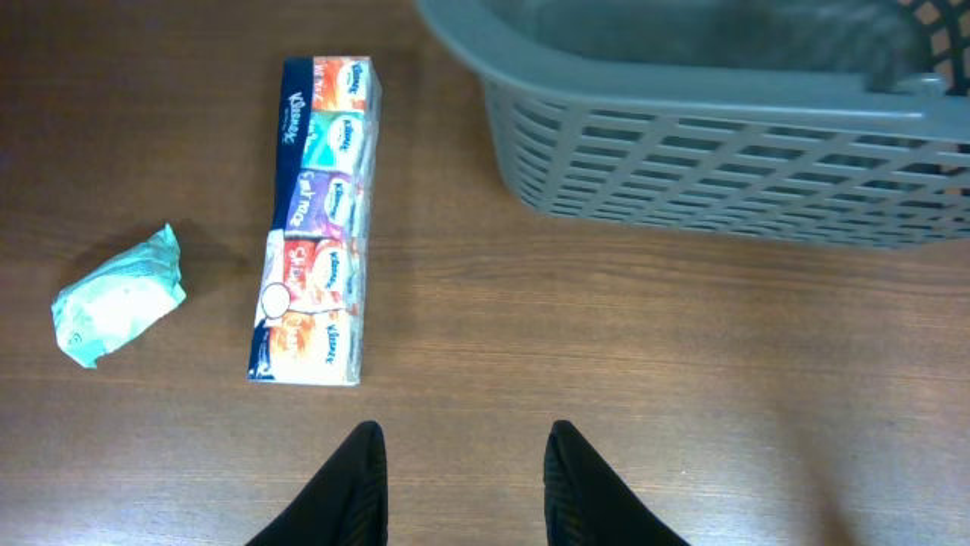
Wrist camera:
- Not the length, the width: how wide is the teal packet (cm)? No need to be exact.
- 6 centimeters
